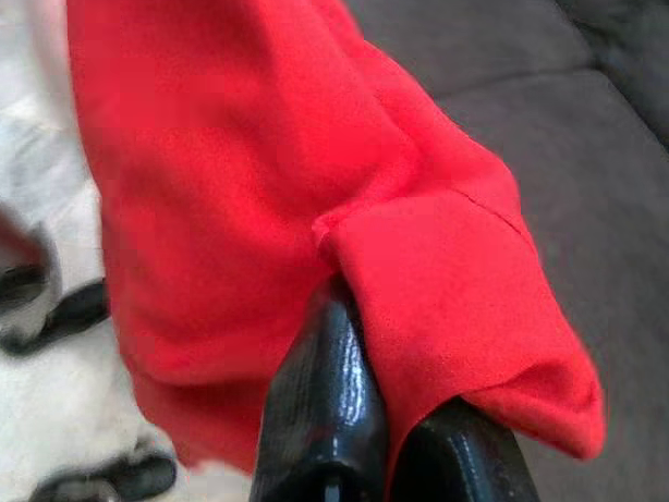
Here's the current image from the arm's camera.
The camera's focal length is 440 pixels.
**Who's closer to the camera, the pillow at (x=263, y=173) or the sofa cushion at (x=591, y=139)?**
The pillow

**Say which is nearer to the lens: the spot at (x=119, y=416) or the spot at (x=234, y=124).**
The spot at (x=234, y=124)

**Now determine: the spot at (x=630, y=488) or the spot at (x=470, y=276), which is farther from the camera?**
The spot at (x=630, y=488)

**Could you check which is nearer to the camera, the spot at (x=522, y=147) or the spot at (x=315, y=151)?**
The spot at (x=315, y=151)

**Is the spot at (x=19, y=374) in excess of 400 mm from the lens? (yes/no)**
Yes

